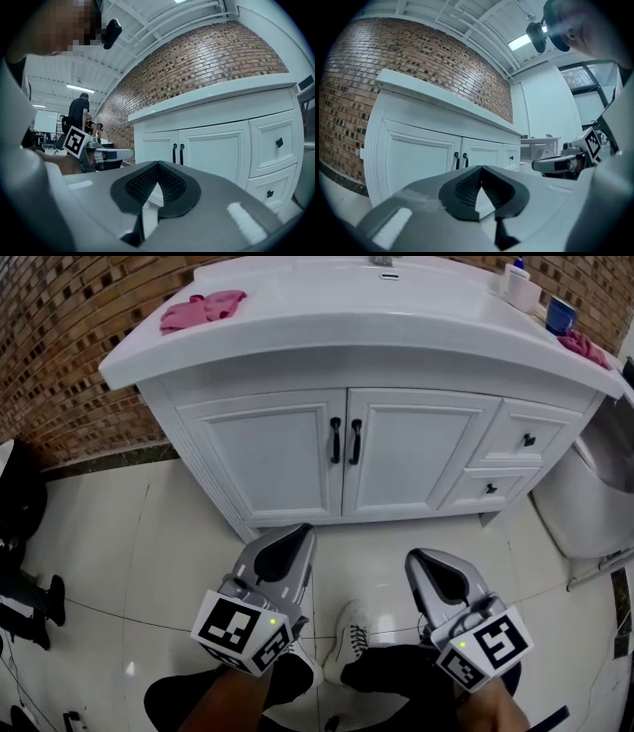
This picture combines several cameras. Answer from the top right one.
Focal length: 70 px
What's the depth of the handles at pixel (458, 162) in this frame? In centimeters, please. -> 26.4 centimeters
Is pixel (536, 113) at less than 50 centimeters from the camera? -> No
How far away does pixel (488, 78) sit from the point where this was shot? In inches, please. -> 49.2 inches
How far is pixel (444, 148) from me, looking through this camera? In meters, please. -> 0.245 meters
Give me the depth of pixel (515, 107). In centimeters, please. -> 166.1 centimeters
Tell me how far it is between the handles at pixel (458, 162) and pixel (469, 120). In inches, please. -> 7.0 inches
